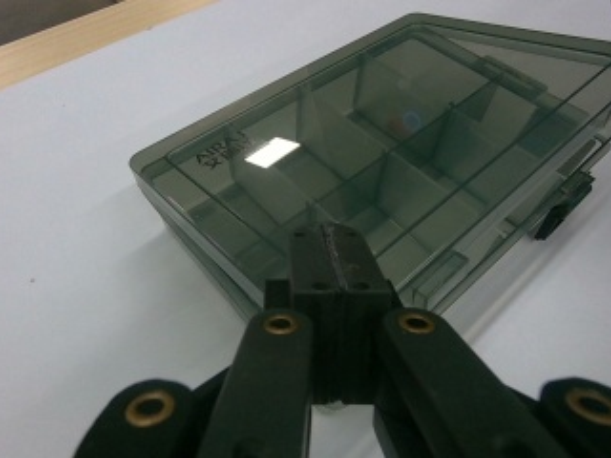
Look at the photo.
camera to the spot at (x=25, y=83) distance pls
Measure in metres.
0.293 m
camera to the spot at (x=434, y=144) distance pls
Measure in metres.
0.232 m
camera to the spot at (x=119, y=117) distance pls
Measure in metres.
0.273 m
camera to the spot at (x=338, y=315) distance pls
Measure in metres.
0.072 m
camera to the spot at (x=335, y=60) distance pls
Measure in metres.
0.242 m
